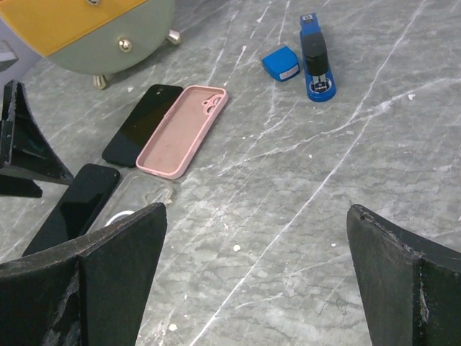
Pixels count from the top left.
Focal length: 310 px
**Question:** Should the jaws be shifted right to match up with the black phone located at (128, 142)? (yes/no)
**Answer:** no

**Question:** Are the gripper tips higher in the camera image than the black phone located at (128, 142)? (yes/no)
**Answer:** no

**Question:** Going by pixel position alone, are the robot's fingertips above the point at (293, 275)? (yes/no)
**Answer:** yes

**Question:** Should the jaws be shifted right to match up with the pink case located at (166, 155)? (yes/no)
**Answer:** no

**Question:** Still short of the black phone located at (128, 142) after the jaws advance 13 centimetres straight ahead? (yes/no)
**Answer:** yes

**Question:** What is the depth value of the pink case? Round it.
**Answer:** 42 centimetres

